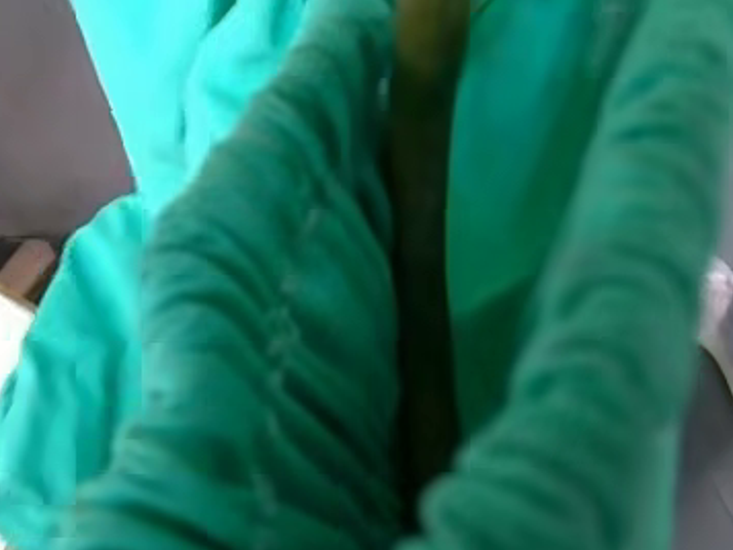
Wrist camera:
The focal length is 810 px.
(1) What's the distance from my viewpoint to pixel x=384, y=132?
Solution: Approximately 7.7 centimetres.
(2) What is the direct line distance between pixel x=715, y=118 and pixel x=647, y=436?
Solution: Approximately 3.0 centimetres.
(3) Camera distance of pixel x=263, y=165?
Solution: Approximately 7.1 centimetres.
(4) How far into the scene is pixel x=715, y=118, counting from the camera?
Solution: Approximately 7.4 centimetres.
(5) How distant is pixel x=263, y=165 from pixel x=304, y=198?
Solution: Approximately 0.5 centimetres.
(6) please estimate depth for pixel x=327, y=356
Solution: Approximately 7.1 centimetres.
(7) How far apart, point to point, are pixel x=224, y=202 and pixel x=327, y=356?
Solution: Approximately 1.6 centimetres.
